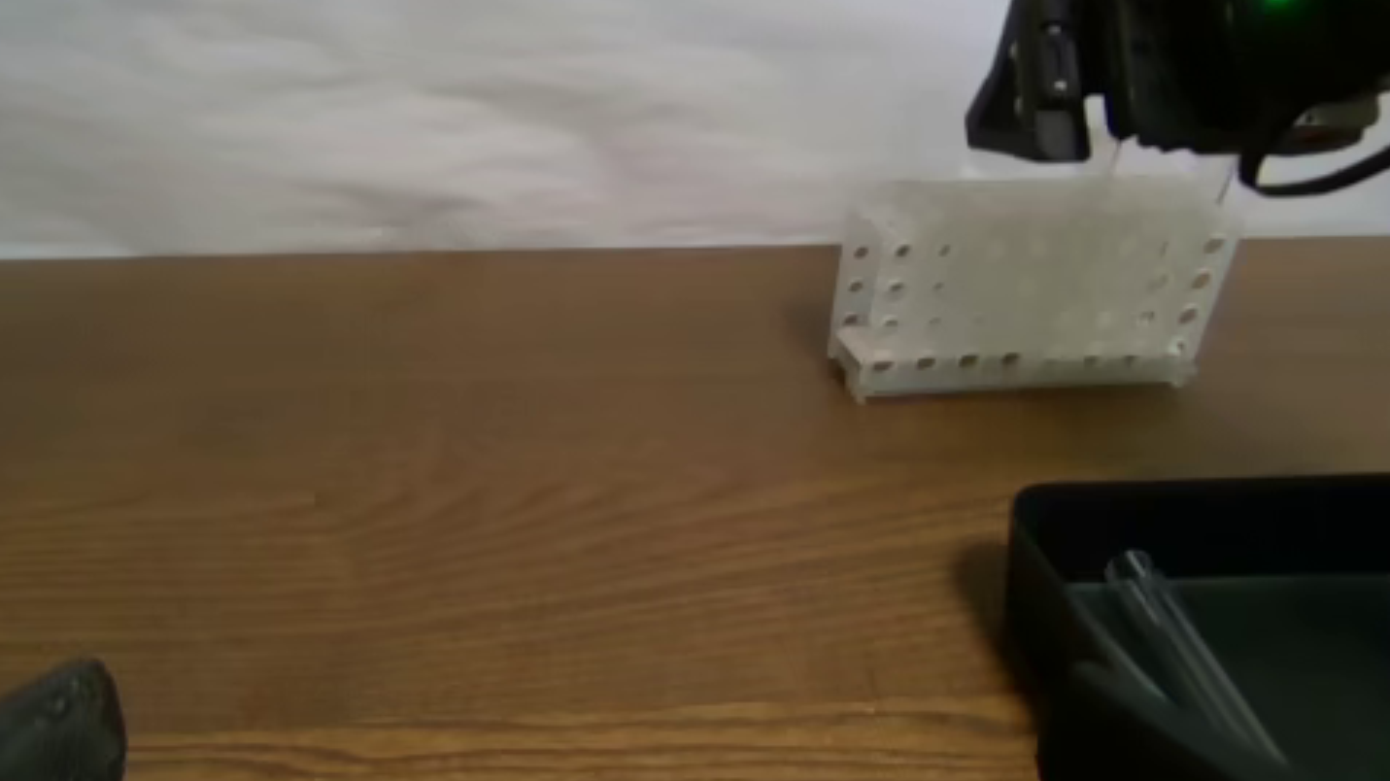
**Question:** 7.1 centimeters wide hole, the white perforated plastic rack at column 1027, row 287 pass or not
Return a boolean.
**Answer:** false

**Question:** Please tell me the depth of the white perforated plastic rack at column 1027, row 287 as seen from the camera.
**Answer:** 44.6 centimeters

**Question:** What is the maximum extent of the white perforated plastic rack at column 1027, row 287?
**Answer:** 18.1 centimeters

